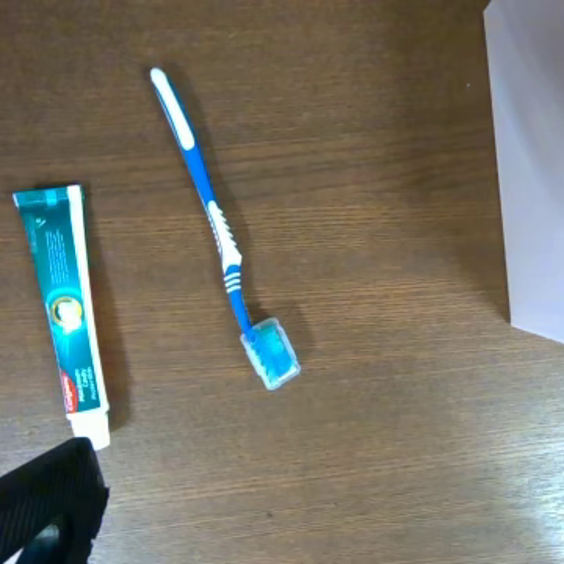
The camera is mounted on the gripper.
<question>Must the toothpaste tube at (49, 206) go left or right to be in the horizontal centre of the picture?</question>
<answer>right</answer>
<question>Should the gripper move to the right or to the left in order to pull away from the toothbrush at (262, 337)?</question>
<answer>right</answer>
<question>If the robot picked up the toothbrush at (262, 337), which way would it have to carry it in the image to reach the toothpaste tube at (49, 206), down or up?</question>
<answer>up</answer>
